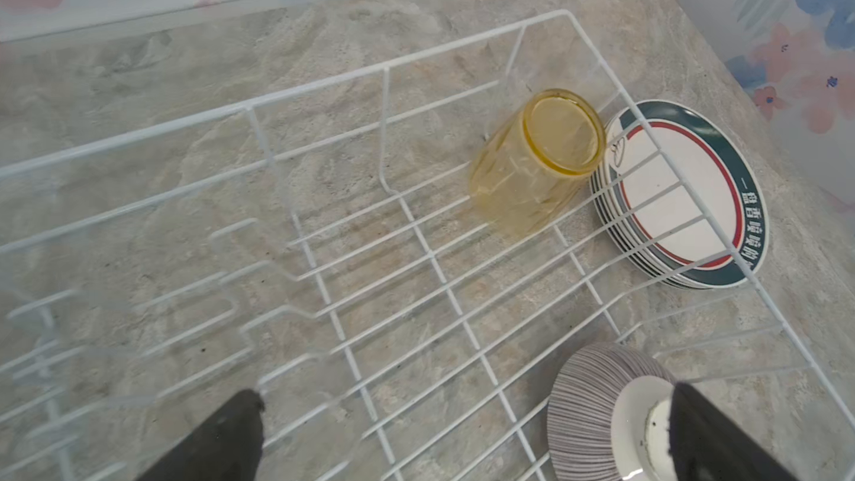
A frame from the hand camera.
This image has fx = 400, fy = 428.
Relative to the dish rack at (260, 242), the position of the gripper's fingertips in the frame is lower.
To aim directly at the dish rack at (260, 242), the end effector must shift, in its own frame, down.
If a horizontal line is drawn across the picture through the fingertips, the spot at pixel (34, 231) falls above it.
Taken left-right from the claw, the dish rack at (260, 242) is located 144 mm left.
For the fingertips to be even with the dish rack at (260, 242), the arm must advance 187 mm.
